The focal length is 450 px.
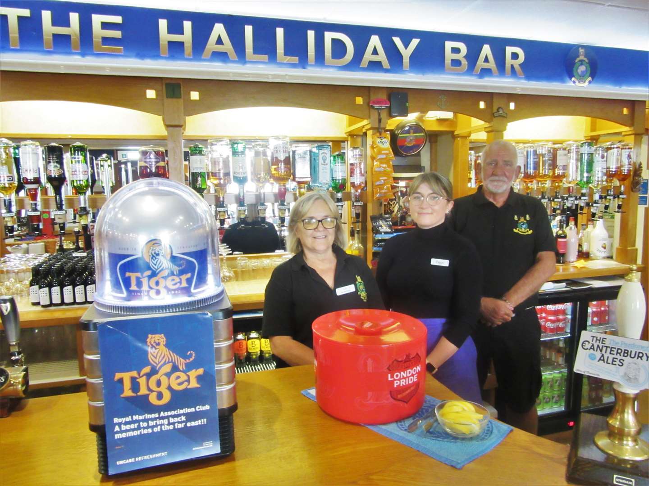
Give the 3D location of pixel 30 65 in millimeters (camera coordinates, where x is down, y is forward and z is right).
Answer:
(-1004, 2508, -1656)

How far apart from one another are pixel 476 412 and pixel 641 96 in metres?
3.97

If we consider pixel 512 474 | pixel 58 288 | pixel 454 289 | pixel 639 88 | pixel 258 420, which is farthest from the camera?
pixel 639 88

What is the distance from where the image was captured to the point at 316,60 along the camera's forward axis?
3064 mm

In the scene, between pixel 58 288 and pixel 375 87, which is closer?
pixel 58 288

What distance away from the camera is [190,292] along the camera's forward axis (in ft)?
3.40

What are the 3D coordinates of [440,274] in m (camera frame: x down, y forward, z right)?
(0.15, 2.11, 0.55)

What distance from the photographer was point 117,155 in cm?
403

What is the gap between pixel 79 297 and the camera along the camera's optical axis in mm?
2721

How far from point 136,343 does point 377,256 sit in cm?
269

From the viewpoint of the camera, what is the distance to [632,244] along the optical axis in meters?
3.99

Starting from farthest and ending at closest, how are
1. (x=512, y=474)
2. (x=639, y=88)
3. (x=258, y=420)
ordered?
(x=639, y=88) → (x=258, y=420) → (x=512, y=474)

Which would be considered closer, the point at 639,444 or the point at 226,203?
the point at 639,444

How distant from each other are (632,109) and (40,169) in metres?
4.67

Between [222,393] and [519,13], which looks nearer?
[222,393]

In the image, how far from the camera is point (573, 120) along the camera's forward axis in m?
4.91

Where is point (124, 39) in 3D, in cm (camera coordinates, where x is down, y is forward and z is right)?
(-123, 269, -121)

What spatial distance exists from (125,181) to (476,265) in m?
2.83

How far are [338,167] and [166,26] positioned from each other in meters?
1.42

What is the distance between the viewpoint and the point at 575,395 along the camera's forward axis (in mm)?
3484

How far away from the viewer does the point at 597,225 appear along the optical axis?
4066 millimetres

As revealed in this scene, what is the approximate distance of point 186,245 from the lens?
104 centimetres

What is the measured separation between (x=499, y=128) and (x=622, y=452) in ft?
9.60
